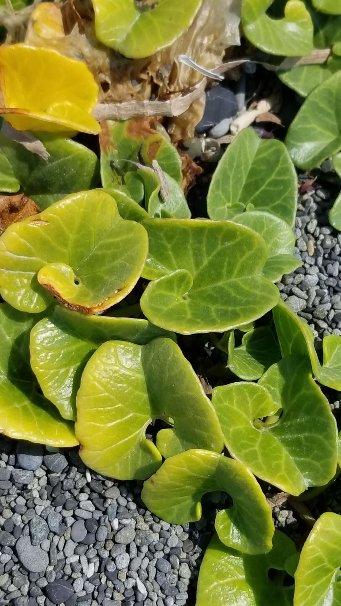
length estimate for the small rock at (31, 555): 1.2 centimetres.
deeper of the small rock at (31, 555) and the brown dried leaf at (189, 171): The brown dried leaf.
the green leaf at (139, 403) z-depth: 21.2 centimetres.
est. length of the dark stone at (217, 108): 1.9 centimetres.
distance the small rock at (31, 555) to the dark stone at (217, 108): 16.2 centimetres.
